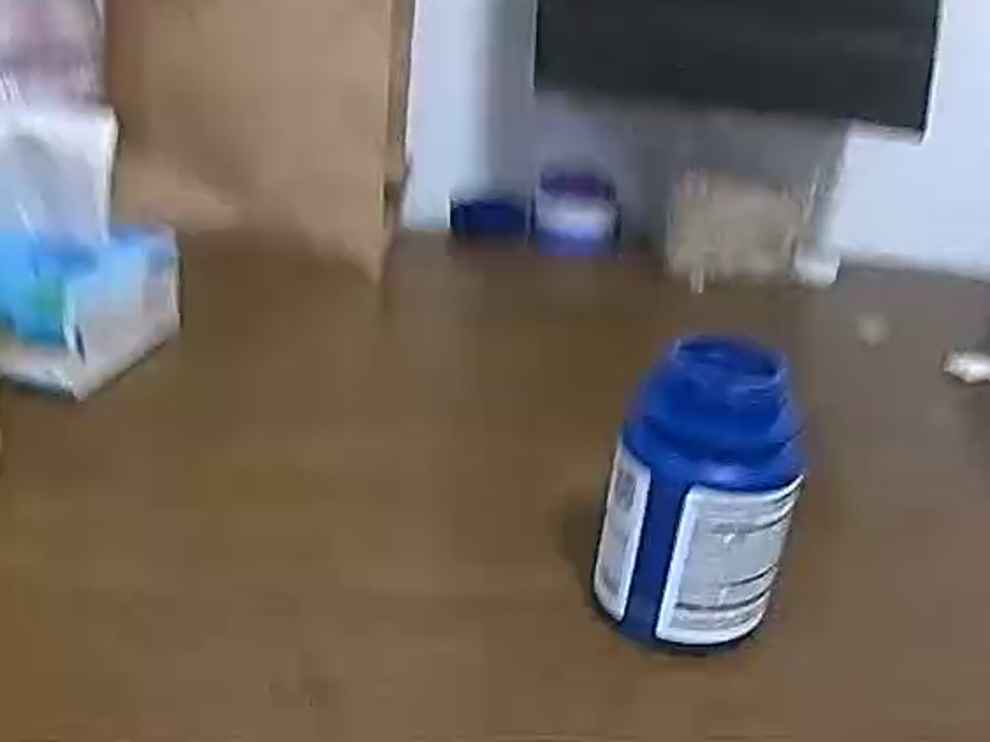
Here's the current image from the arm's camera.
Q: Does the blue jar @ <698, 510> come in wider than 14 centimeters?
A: no
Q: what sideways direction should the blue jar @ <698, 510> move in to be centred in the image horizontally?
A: left
